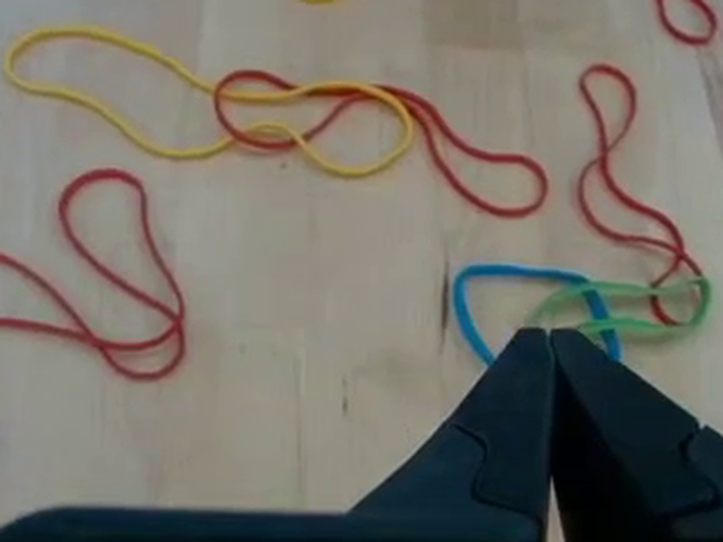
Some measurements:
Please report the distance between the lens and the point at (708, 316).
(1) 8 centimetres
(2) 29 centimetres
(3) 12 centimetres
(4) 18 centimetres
2
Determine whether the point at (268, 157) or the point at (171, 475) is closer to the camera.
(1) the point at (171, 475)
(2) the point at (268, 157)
1
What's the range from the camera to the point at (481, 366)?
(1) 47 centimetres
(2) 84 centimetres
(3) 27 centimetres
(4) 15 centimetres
3
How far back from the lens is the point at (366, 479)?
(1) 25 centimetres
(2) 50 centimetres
1
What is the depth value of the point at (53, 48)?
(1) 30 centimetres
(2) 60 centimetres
1
